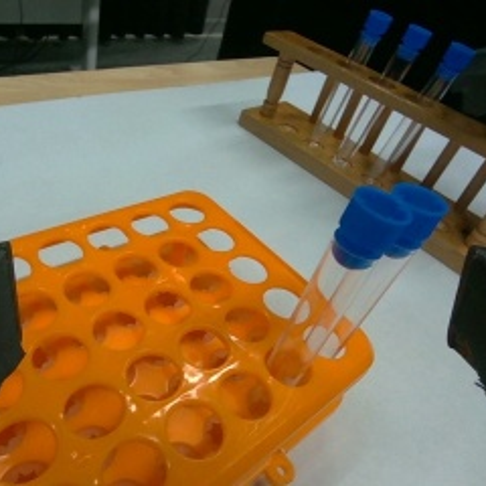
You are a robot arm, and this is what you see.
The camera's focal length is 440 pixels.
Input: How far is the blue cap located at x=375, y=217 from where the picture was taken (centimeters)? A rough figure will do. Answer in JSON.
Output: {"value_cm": 11}
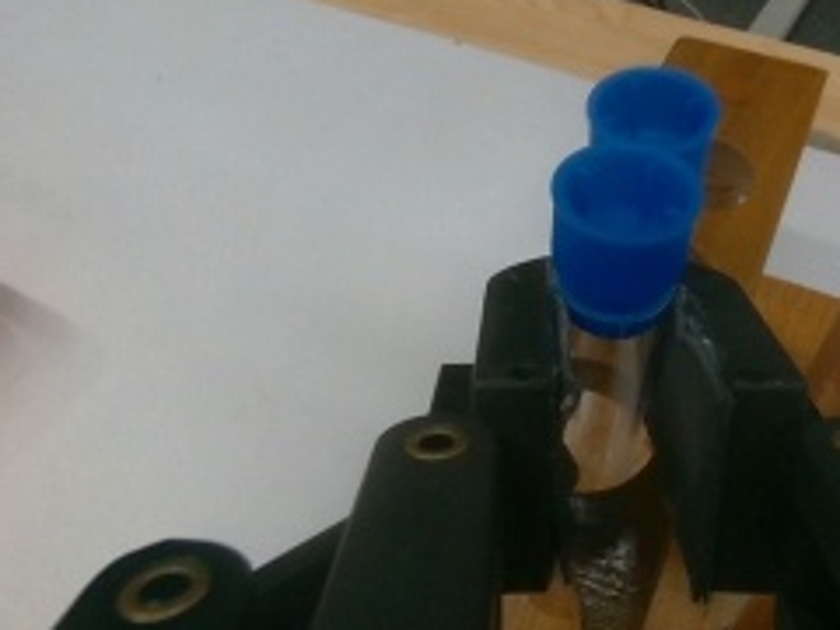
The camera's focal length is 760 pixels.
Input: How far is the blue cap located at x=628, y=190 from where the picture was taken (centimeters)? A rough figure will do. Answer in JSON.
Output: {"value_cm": 7}
